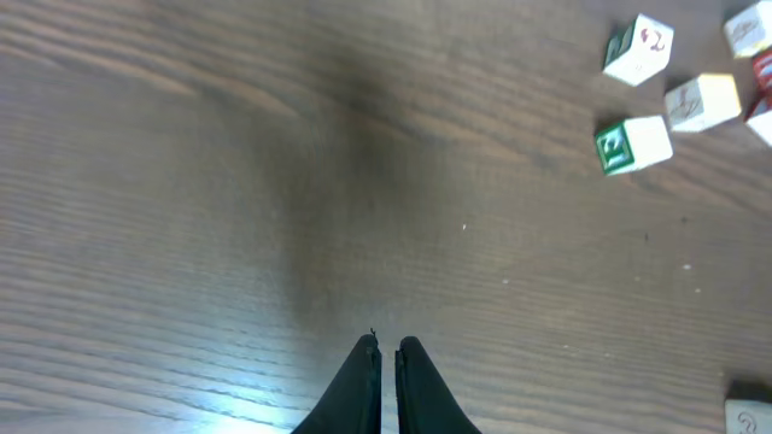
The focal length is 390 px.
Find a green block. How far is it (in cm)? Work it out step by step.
Location: (612, 140)
Edges: (608, 129), (621, 171)
Apparent size = sqrt((621 - 608)**2 + (171 - 129)**2) = 44 px
Actual size ~ 3.1 cm
Distance = focal length * actual size / apparent size = 390 * 3.1 / 44 = 27.5 cm
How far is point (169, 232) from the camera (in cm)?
21.9
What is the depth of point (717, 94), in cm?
27.4
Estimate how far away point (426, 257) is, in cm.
24.5
